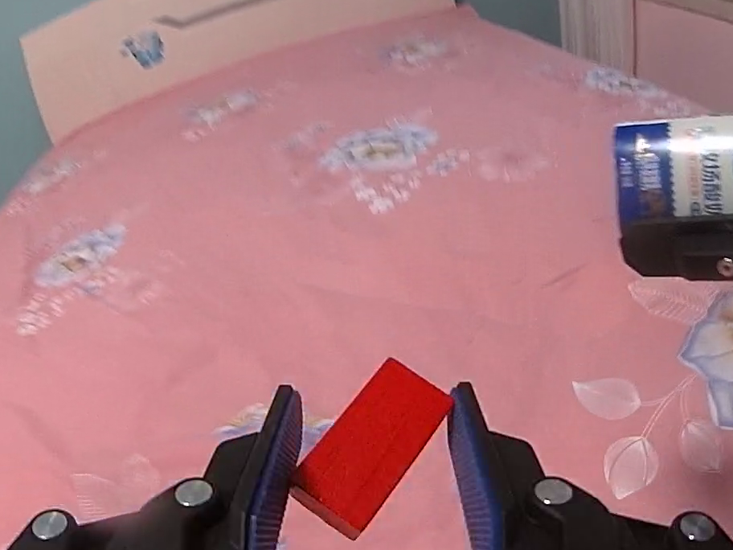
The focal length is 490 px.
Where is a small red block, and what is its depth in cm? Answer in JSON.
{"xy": [374, 446], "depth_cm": 10.4}
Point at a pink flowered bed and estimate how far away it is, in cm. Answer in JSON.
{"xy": [228, 260], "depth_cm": 68.3}
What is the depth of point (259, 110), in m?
1.24
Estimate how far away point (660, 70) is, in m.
1.59
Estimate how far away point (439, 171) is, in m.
0.76
